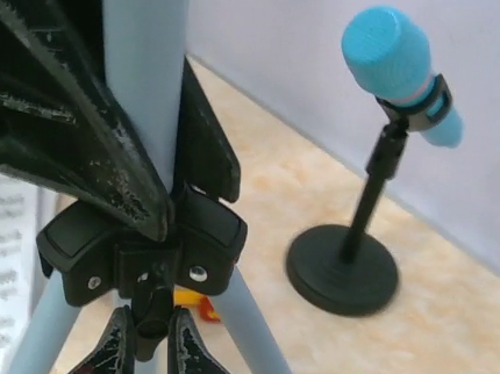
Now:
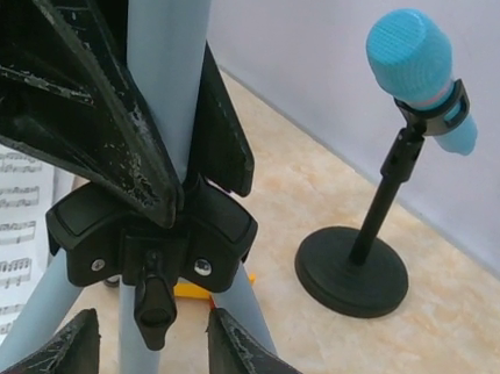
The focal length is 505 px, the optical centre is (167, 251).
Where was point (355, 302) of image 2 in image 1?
[345, 301]
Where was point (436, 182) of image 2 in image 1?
[426, 175]
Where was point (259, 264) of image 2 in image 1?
[250, 266]
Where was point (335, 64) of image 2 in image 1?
[319, 58]
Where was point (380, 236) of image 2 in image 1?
[370, 232]
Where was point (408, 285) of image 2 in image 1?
[400, 281]
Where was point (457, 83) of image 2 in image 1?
[438, 77]
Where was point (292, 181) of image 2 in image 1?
[280, 180]
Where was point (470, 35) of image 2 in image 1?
[453, 25]
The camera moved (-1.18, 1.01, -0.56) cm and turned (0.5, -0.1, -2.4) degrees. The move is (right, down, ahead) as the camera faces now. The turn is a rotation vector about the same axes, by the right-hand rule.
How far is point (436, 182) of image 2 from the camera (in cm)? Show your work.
Match in image 1: (426, 175)
Lens distortion: small
Without the rotation = (426, 175) rotated by (-0.5, 0.1, 2.4) degrees = (430, 190)
Shift in y = 190 - 182 = 8 px, too small to triangulate
Depth by eye ≈ 58.6 cm
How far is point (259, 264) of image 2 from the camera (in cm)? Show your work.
Match in image 1: (250, 266)
Lens distortion: small
Without the rotation = (250, 266) rotated by (-0.5, 0.1, 2.4) degrees = (250, 274)
Shift in y = 274 - 264 = 10 px
Pixels from centre = 274 - 251 = 23 px
Depth = (focal length × move down - pixels from centre × move ahead) / shift = (505 × 1.01 - 23 × (-0.56)) / 10 = (510.05 - (-12.88)) / 10 = 522.93 / 10 = 52.3 cm
